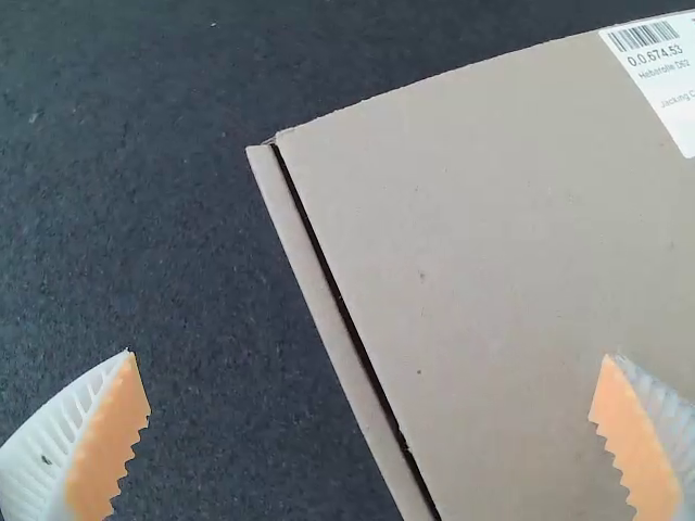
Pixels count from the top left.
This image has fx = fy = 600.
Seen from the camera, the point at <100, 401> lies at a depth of 10.4 cm.
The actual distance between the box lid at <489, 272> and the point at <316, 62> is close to 14.2 cm.
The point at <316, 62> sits 23.5 cm from the camera.
